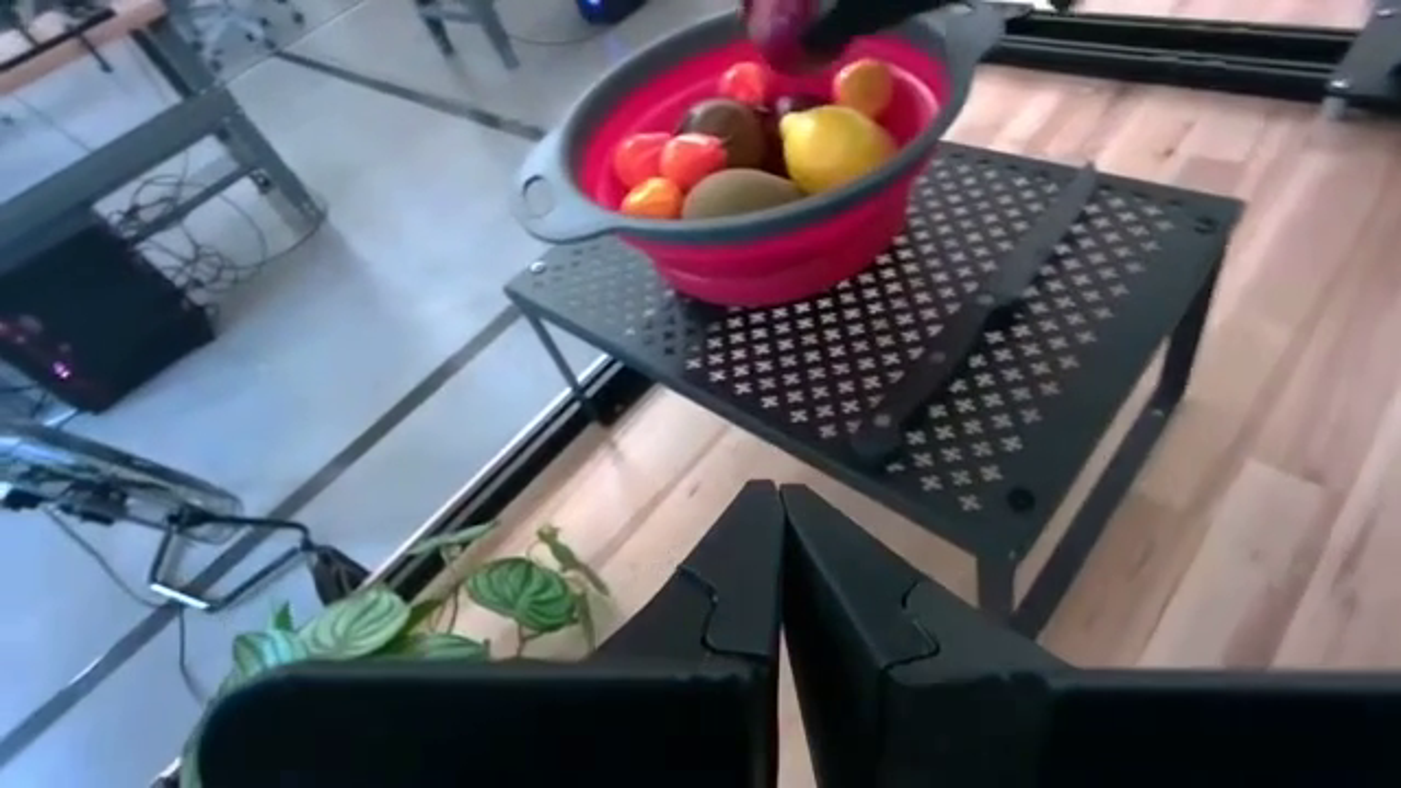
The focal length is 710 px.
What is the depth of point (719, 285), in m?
0.34
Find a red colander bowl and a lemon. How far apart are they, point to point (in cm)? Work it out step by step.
Red colander bowl: at (760, 259), depth ≈ 30.5 cm
Lemon: at (839, 145), depth ≈ 31.0 cm
Difference across the image ≈ 6.2 cm
Depth difference = 31.0 - 30.5 = 0.5 cm
Total distance = √(difference across the image² + depth difference²) = √(6.2² + 0.5²) = 6.2 cm
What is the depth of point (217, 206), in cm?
283.5
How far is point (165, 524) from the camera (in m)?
1.45
